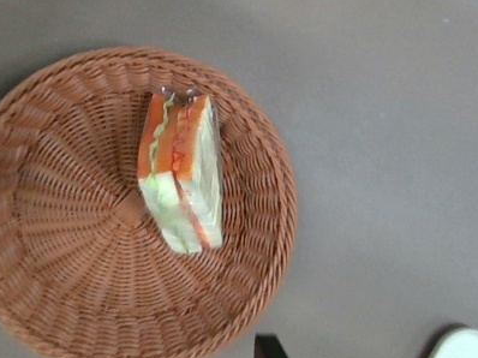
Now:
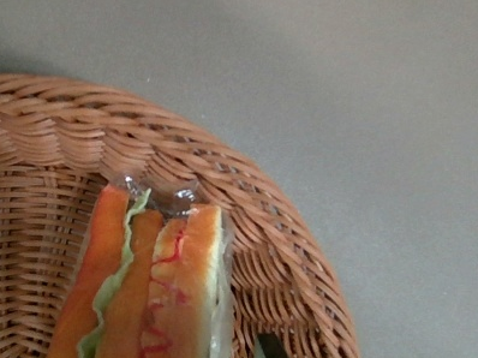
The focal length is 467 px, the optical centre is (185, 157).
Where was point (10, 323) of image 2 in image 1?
[118, 171]
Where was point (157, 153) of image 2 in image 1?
[174, 73]
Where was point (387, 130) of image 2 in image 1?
[308, 46]
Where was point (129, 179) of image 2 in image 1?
[163, 89]
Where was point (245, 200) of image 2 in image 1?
[219, 89]
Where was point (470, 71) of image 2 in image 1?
[357, 2]
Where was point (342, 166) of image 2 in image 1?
[284, 71]
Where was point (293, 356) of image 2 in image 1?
[260, 168]
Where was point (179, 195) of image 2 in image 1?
[187, 92]
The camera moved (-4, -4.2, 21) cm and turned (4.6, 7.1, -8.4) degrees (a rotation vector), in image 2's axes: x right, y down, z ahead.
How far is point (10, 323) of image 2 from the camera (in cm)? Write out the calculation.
In image 1: (118, 171)
Lens distortion: small
With the camera's turn undone = (118, 171) rotated by (-4.6, -7.1, 8.4) degrees = (53, 195)
Disparity in y = 195 − 323 = -128 px
Pixels from centre = 195 − 157 = 38 px
Depth = (focal length × move down − pixels from centre × move ahead) ÷ disparity = (467 × (-4.2) − 38 × 21) ÷ (-128) = (-1961.4 − 798) ÷ (-128) = -2759.4 ÷ (-128) = 21.6 cm
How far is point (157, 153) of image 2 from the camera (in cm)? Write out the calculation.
In image 1: (174, 73)
Lens distortion: small
With the camera's turn undone = (174, 73) rotated by (-4.6, -7.1, 8.4) degrees = (126, 106)
Disparity in y = 106 − 153 = -47 px
Pixels from centre = 106 − 157 = -51 px
Depth = (focal length × move down − pixels from centre × move ahead) ÷ disparity = (467 × (-4.2) − (-51) × 21) ÷ (-47) = (-1961.4 − (-1071)) ÷ (-47) = -890.4 ÷ (-47) = 18.9 cm
